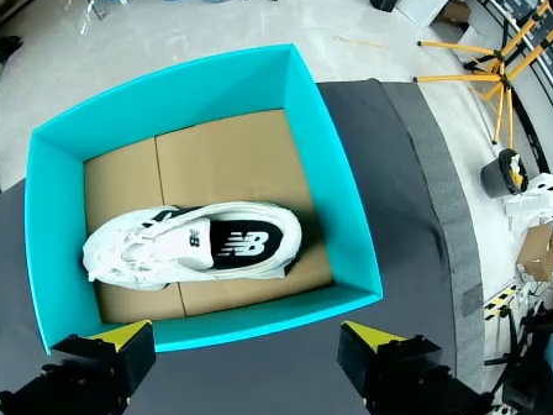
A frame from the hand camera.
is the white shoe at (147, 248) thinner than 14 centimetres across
Yes.
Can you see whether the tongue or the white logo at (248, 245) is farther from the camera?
The white logo.
